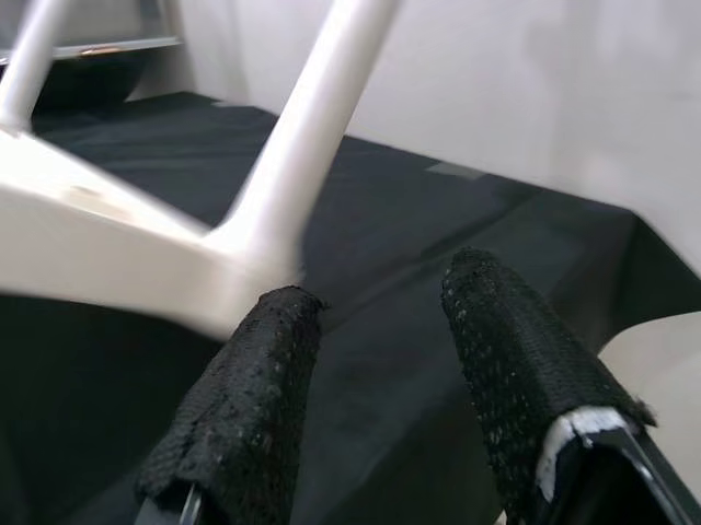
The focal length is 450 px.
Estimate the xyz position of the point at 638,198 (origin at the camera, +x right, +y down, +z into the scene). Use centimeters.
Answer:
(27.2, -6.0, 42.5)

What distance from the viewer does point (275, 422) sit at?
0.206 feet

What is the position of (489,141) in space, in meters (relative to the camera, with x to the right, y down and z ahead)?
(0.149, -0.132, 0.494)

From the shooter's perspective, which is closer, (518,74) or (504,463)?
(504,463)

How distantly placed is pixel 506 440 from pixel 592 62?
0.446 meters

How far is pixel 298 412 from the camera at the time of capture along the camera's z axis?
0.073 meters

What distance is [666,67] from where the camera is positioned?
37.8 cm

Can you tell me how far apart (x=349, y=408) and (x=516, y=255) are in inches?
8.31

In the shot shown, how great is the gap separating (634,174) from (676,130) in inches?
1.88

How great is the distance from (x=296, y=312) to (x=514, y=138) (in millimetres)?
455

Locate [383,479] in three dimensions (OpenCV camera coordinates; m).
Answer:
(0.012, 0.089, 0.180)

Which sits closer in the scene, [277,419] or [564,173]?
[277,419]

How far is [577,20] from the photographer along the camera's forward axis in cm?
40.5

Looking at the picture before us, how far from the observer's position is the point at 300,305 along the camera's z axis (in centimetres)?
8.7

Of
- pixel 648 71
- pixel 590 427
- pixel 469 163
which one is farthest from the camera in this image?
pixel 469 163

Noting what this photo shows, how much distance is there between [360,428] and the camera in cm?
19.7

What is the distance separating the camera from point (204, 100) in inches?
32.70

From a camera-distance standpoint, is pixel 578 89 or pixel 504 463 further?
pixel 578 89

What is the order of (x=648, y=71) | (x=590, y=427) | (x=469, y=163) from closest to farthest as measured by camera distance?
(x=590, y=427) → (x=648, y=71) → (x=469, y=163)

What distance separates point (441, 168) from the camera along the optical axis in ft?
1.746

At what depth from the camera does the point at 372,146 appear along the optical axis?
599mm

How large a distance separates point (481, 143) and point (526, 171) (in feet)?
0.193

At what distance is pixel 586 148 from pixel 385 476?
38.9cm
